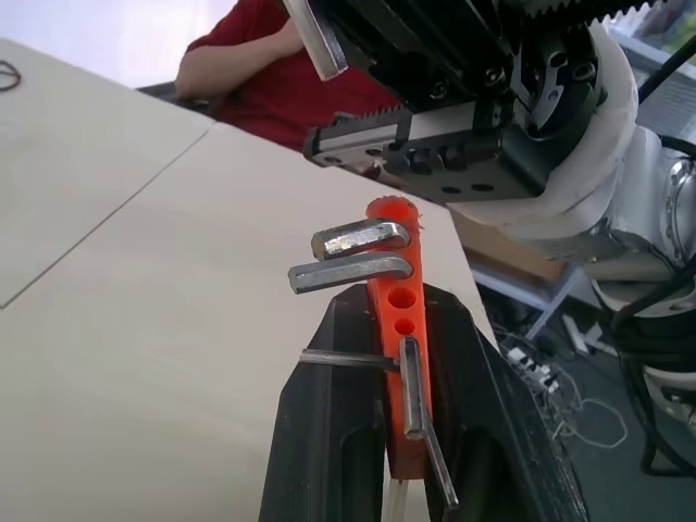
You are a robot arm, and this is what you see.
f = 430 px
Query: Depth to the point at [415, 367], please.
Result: ~6.5 centimeters.
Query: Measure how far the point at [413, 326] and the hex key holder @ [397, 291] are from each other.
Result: ~0.7 centimeters.
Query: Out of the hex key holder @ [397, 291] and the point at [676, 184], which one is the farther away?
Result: The point at [676, 184].
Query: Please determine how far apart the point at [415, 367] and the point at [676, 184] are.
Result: ~17.0 centimeters.
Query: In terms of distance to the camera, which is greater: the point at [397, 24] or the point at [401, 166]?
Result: The point at [401, 166].
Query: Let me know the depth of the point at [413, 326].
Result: ~7.0 centimeters.
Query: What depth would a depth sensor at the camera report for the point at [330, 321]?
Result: ~7.9 centimeters.
